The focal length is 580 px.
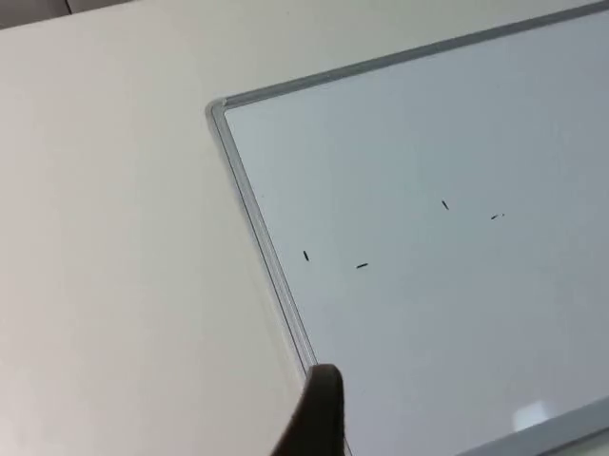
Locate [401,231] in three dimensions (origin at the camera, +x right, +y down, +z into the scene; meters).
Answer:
(0.074, -0.006, 0.463)

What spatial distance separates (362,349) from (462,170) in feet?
0.623

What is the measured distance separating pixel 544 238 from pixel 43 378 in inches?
14.98

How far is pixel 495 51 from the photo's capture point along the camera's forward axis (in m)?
0.595

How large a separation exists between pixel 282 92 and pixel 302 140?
2.77 inches

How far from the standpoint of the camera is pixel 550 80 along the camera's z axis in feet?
1.849

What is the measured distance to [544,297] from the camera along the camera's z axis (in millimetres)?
422

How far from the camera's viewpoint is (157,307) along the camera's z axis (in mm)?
438

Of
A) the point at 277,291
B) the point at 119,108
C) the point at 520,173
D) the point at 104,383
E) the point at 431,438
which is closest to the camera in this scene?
the point at 431,438

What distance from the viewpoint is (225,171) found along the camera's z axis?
1.698 ft

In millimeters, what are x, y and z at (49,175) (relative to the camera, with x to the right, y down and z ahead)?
(-231, -57, 528)

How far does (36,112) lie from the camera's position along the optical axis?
584mm

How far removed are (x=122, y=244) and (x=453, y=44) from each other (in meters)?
0.386

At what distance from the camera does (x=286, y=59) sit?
0.615m

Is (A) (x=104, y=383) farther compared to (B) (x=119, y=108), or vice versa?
(B) (x=119, y=108)

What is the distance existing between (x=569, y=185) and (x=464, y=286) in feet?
0.449

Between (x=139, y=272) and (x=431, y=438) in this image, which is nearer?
(x=431, y=438)

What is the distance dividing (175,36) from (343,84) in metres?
0.207

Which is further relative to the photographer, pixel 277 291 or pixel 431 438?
pixel 277 291

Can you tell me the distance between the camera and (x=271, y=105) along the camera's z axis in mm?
566

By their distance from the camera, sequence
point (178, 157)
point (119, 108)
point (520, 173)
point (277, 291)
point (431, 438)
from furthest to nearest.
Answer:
point (119, 108) > point (178, 157) > point (520, 173) > point (277, 291) > point (431, 438)

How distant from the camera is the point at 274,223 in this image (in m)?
0.476

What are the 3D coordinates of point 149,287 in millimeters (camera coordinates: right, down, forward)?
(-121, 37, 449)
